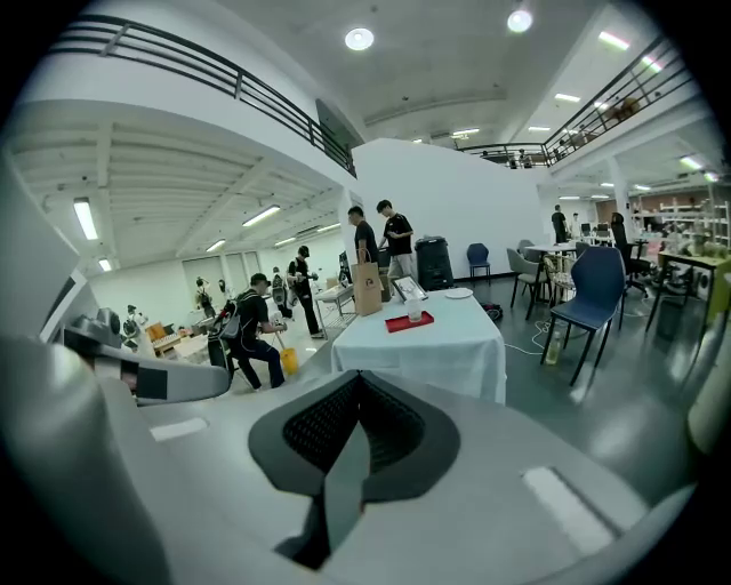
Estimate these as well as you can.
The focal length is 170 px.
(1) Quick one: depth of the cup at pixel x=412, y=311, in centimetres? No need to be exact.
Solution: 69 cm.
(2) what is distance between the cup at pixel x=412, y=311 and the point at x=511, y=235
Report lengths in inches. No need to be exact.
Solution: 141 in.
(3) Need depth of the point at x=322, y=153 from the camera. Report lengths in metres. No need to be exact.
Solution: 2.43 m.
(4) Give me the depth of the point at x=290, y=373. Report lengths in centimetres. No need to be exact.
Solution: 186 cm.
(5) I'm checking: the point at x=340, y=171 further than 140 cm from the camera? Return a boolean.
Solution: True
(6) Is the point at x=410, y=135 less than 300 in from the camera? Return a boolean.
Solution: True
